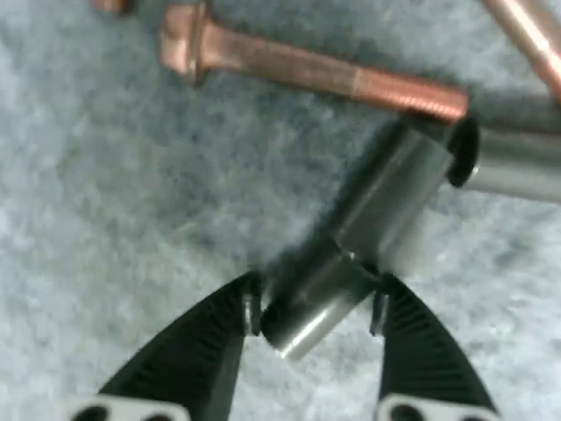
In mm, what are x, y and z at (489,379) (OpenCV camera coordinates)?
(63, 54, 127)

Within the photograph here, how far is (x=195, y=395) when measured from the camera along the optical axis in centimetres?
8.1

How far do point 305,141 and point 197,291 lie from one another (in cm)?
5.6

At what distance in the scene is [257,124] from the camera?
0.11 metres

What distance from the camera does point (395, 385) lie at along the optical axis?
0.08 m

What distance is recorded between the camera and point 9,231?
0.12 m

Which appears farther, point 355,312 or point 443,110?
point 355,312

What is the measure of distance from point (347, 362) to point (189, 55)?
0.330ft

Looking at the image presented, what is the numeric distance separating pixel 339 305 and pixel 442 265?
0.107 ft

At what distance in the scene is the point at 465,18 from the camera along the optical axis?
9.7 cm

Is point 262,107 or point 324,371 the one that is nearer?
point 262,107

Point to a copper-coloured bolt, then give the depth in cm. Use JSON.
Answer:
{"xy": [307, 66], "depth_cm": 9.6}

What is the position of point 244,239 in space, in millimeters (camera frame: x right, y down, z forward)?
(-14, 9, 116)

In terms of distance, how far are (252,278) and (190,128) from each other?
0.152ft

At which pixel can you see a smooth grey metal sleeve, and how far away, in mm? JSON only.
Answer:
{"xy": [390, 197], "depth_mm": 103}

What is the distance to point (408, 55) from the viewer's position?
100 mm

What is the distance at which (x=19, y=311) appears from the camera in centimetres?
12.4

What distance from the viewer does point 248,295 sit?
4.33 inches

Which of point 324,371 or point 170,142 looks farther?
point 324,371
